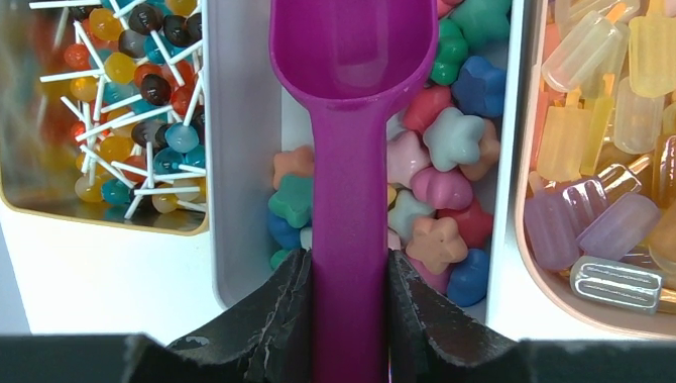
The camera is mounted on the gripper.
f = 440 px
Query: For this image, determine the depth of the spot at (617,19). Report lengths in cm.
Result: roughly 14.7 cm
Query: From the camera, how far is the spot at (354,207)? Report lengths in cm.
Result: roughly 12.5 cm
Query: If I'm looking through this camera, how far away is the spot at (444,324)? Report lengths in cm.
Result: roughly 8.2 cm
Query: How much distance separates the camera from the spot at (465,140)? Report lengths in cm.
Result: roughly 16.1 cm
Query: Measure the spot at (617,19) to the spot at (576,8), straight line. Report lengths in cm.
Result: roughly 1.5 cm
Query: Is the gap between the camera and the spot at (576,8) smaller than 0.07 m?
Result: no
